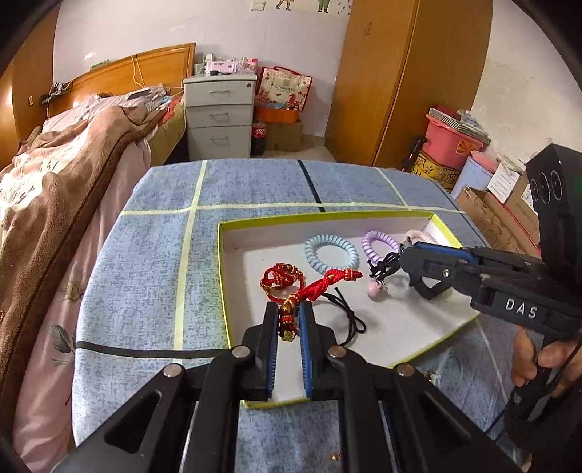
> Please report the distance between the lens and pixel x=176, y=202. Use centimeters.
25.0 cm
> Next, the distance between pixel x=176, y=202 and pixel x=163, y=271. Use centimeters.
10.7 cm
> Please tell me the depth of pixel x=215, y=344 as seen from the camera. Use centimeters.
14.8 cm
> Relative to the camera, is pixel x=342, y=325 farther off than pixel x=228, y=197?
no
> Estimate depth: pixel x=439, y=341. Use centimeters.
13.4 cm
> Please report the distance between the lens and pixel x=163, y=271. Use centimeters.
18.2 cm
